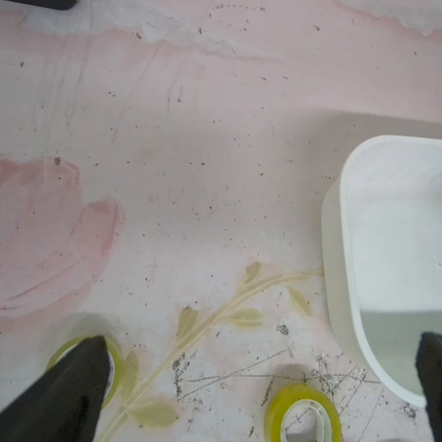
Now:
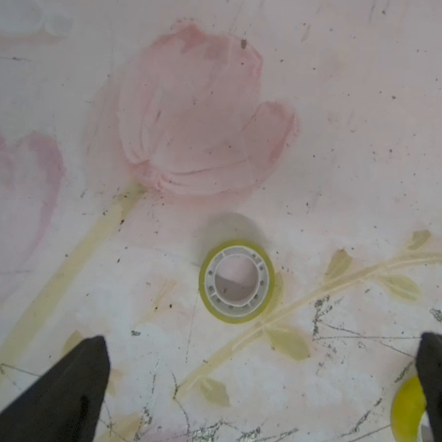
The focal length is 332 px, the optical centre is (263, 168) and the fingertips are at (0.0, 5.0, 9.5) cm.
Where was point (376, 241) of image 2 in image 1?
[216, 288]
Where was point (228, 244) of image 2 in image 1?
[71, 345]
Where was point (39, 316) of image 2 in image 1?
out of view
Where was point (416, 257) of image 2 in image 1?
[253, 288]
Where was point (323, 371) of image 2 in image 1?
[194, 425]
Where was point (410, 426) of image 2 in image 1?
[276, 439]
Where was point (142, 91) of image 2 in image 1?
out of view
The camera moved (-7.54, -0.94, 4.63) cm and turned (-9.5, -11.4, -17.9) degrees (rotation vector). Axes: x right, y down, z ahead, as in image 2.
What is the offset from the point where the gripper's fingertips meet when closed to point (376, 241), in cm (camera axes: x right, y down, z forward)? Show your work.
Match in image 1: (216, 288)
Lens distortion: small
Corrected for the turn = (216, 288) rotated by (9.5, 11.4, 17.9) degrees = (258, 219)
Shift in x = 258 - 376 = -118 px
Pixels from centre = 258 - 263 = -5 px
Depth = (focal length * move right - pixels from centre * move ahead) / shift = (332 * (-7.54) - (-5) * 4.63) / (-118) = (-2503.28 - (-23.15)) / (-118) = -2480.13 / (-118) = 21.0 cm
Right of the camera ~ 7.2 cm
Down from the camera ~ 4.3 cm
From the fingertips = (right, down, depth) - fingertips = (7.2, 4.3, 21.0) - (0.0, 5.0, 9.5) = (7.2, -0.7, 11.5) cm
Between the fingers? no
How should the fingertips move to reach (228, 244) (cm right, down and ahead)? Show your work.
Match in image 1: (71, 345)
Lens distortion: small
Corrected for the turn = (71, 345) rotated by (9.5, 11.4, 17.9) degrees = (128, 220)
Shift in x = 128 - 228 = -100 px
Pixels from centre = 128 - 263 = -135 px
Depth = (focal length * move right - pixels from centre * move ahead) / shift = (332 * (-7.54) - (-135) * 4.63) / (-100) = (-2503.28 - (-625.05)) / (-100) = -1878.23 / (-100) = 18.8 cm
Right of the camera ~ -2.0 cm
Down from the camera ~ 4.0 cm
From the fingertips = (right, down, depth) - fingertips = (-2.0, 4.0, 18.8) - (0.0, 5.0, 9.5) = (-2.0, -1.0, 9.3) cm
Between the fingers? no
